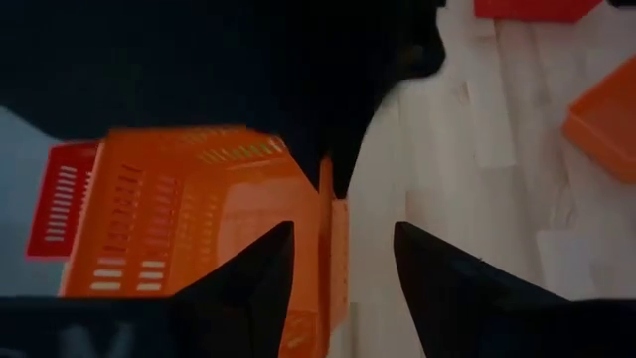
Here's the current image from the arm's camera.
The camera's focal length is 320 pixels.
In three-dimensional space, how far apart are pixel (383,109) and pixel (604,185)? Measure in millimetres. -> ~273 millimetres
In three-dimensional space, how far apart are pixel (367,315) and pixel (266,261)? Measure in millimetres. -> ~354 millimetres
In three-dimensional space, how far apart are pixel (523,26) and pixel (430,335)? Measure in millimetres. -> ~495 millimetres
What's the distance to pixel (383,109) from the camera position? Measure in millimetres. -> Roughly 451 millimetres.
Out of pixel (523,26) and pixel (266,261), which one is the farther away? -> Pixel (523,26), it's more distant.
